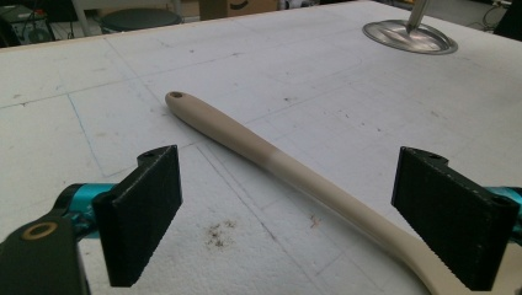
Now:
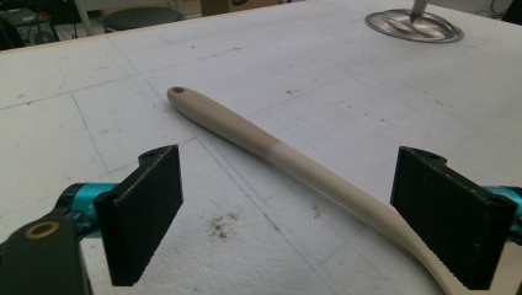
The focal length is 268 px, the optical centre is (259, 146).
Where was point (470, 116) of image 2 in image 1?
[464, 128]
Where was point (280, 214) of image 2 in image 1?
[277, 223]
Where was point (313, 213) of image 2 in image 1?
[310, 222]
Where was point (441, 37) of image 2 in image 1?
[436, 48]
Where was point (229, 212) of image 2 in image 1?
[226, 219]
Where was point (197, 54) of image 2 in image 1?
[196, 59]
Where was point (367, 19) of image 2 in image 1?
[364, 28]
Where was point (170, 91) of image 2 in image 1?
[169, 96]
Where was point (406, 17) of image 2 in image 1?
[403, 28]
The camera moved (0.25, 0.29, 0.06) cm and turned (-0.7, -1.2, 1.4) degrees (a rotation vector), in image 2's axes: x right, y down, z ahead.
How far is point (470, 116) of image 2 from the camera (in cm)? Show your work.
In image 1: (464, 128)
Lens distortion: small
With the camera's turn undone = (464, 128) rotated by (0.7, 1.2, -1.4) degrees = (473, 119)
Disparity in x = 473 - 470 = 3 px, too small to triangulate
Depth by eye: about 24.1 cm
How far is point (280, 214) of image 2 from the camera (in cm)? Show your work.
In image 1: (277, 223)
Lens distortion: small
With the camera's turn undone = (277, 223) rotated by (0.7, 1.2, -1.4) degrees = (284, 219)
Disparity in y = 219 - 214 = 5 px, too small to triangulate
Depth by eye: about 15.4 cm
